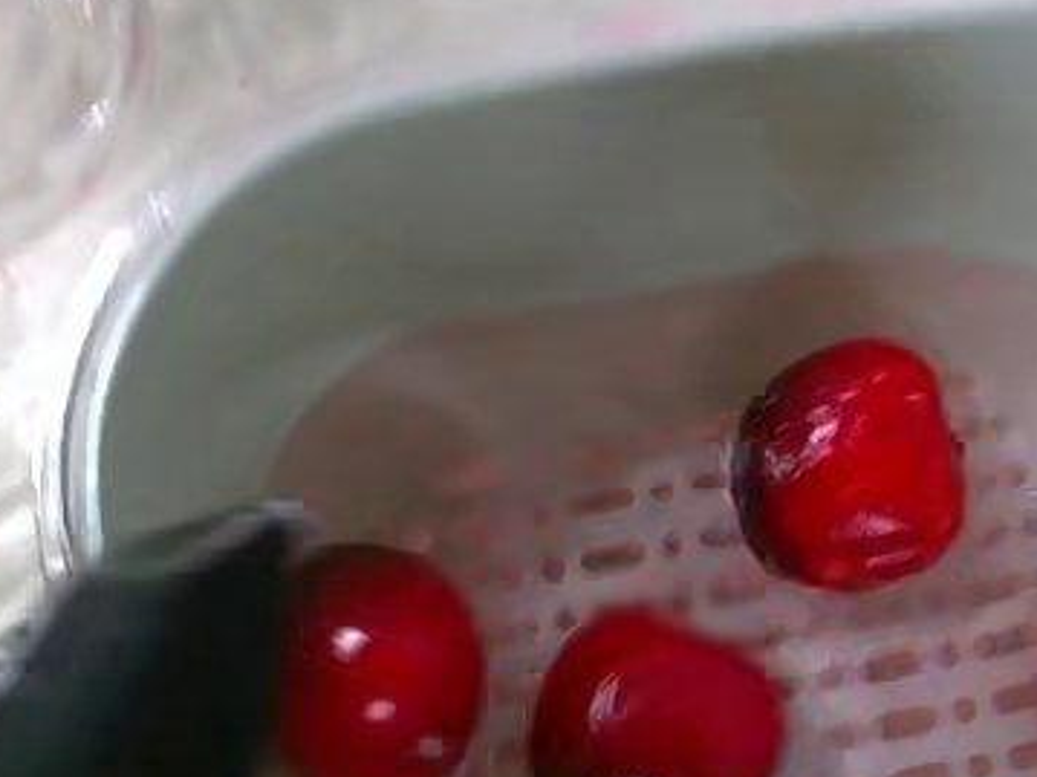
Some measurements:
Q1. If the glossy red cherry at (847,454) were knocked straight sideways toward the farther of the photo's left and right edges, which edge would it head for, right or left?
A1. Left

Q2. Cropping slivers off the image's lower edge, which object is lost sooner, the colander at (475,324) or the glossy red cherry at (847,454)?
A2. The glossy red cherry

